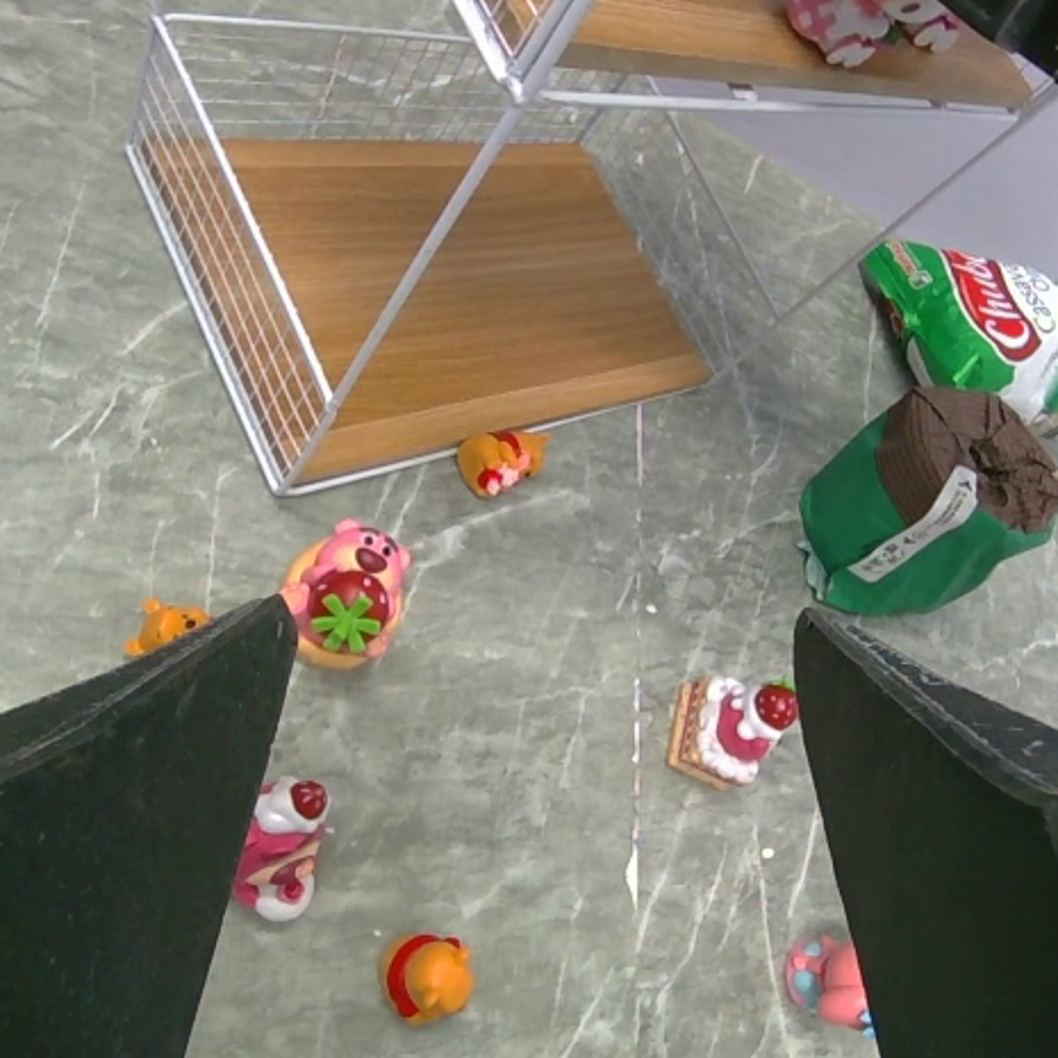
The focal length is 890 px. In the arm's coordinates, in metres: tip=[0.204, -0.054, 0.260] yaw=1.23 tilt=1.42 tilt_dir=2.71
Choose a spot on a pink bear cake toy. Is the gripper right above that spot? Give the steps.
Pink bear cake toy: pixel (287, 829)
Where the gripper would land: (207, 833)
Error right in the image ≈ 0.015 m
Error up in the image ≈ -0.005 m
Image right, in the arm's axes = (cos(yaw), sin(yaw)) = (cos(1.23), sin(1.23)) = (0.334, 0.942)
Image up, in the arm's axes = (-sin(yaw), cos(yaw)) = (-0.942, 0.334)
Move = error right × image right + error up × image up = 0.015 × (0.334, 0.942) + (-0.005) × (-0.942, 0.334) = (0.010, 0.012) m
Target = tip + move = (0.204, -0.054) + (0.010, 0.012) = (0.214, -0.042) m
Length of the move = √(0.010² + 0.012²) = 0.016 m
Lined up (within 0.02 m)? 0.016 < 0.02, so yes
